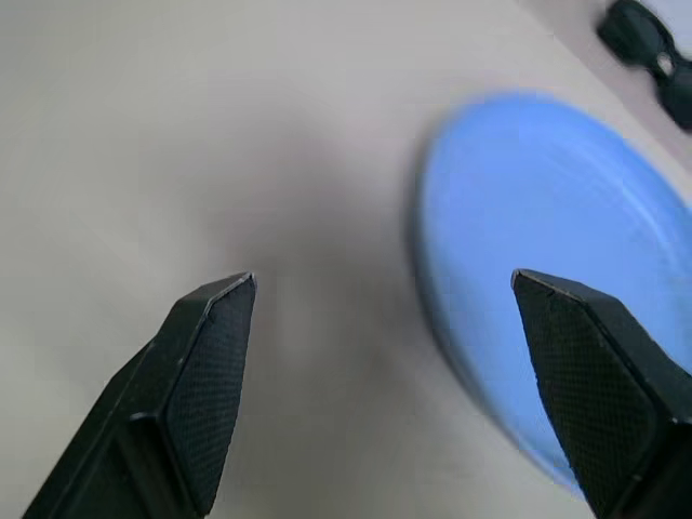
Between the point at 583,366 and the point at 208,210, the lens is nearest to the point at 583,366.
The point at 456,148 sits 20 cm from the camera.
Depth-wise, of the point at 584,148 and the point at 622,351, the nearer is the point at 622,351.
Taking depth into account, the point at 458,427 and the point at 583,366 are 8 cm apart.
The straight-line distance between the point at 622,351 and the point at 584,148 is 22 cm.
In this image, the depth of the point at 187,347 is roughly 7 cm.
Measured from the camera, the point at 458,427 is 14 cm away.
